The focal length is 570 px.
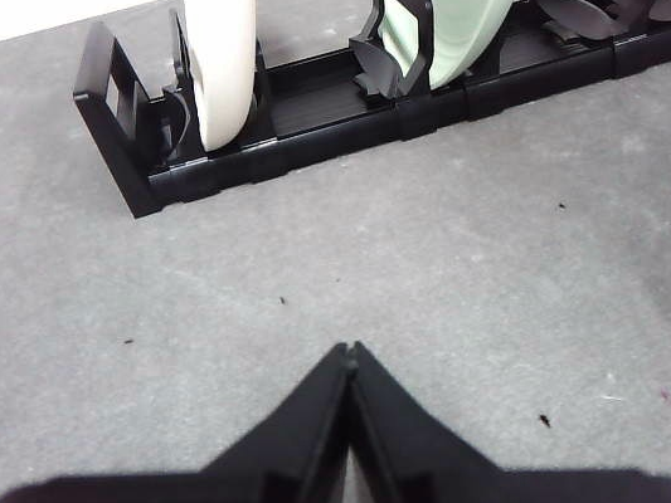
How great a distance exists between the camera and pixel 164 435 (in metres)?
0.227

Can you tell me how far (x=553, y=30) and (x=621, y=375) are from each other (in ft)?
0.946

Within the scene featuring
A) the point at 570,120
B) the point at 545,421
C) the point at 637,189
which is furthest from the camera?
the point at 570,120

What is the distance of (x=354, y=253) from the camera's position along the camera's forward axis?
0.285 meters

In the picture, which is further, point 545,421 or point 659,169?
point 659,169

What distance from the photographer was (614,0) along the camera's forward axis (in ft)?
1.373

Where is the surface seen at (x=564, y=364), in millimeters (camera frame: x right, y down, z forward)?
(88, 43, 219)

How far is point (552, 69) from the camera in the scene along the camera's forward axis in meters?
0.356

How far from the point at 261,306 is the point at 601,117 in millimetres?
229

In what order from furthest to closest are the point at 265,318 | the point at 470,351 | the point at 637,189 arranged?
the point at 637,189 → the point at 265,318 → the point at 470,351

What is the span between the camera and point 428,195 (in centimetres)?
31.0

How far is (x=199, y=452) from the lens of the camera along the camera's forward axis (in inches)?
8.64

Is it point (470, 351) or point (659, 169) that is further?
point (659, 169)

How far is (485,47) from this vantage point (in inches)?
12.24

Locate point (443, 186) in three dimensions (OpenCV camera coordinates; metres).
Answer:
(0.060, -0.036, 0.313)

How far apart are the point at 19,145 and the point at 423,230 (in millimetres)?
332

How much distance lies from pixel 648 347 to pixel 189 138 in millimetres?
261

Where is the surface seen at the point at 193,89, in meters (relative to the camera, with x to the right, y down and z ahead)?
(-0.087, -0.099, 0.352)

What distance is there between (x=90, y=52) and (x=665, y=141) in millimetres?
329

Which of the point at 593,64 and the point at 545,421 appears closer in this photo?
the point at 545,421

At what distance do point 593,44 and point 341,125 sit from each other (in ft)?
0.581

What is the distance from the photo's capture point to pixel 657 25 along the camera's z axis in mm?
363

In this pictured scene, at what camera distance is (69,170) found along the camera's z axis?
400mm
